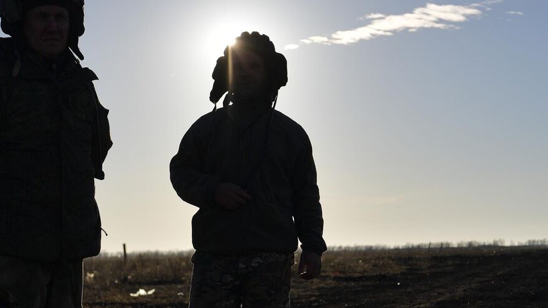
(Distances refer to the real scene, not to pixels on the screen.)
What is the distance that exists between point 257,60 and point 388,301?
10.2 meters

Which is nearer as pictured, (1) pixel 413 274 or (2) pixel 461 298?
(2) pixel 461 298

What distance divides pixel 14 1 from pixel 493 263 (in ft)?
88.1

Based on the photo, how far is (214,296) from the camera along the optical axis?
167 inches

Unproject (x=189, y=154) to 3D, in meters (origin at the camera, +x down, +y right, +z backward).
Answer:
(0.00, -0.46, -4.55)

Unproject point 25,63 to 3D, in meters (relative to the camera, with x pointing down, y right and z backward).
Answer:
(-0.42, -1.16, -3.90)

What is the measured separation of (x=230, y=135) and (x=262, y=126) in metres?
0.18

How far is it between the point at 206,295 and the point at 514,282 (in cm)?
1478

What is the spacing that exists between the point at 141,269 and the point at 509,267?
11432 mm

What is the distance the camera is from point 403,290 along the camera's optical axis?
1674 centimetres

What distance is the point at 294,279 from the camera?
2133cm

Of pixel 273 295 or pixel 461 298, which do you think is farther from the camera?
pixel 461 298

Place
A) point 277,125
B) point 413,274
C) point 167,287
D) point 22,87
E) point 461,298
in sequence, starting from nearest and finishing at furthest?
point 22,87
point 277,125
point 461,298
point 167,287
point 413,274

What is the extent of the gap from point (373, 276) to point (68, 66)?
18.3m

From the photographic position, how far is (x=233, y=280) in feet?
13.9

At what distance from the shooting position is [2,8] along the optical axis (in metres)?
3.94

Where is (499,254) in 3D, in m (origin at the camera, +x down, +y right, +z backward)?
(5.11, 11.43, -41.67)

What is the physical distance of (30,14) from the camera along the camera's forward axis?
3.99m

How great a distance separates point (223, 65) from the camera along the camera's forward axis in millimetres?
4712

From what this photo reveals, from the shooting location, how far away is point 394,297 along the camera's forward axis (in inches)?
595

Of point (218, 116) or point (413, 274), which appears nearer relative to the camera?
point (218, 116)

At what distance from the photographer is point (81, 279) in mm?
3840

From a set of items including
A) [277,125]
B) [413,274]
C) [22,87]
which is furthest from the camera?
[413,274]
